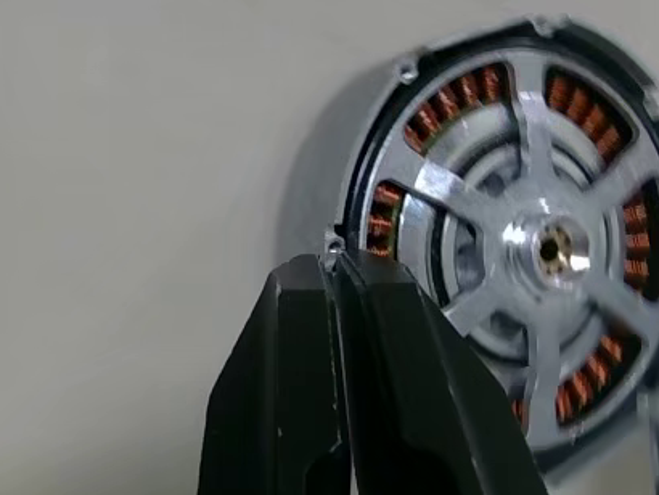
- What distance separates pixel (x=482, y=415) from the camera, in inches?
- 2.7 inches
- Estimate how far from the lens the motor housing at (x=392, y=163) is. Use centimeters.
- 12.3 centimeters
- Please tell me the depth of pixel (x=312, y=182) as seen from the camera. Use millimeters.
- 145 millimeters
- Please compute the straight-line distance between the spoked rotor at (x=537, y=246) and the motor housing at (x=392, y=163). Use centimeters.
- 3.4 centimeters
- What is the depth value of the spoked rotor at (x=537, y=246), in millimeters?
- 131 millimeters
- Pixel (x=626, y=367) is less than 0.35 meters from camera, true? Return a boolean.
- true
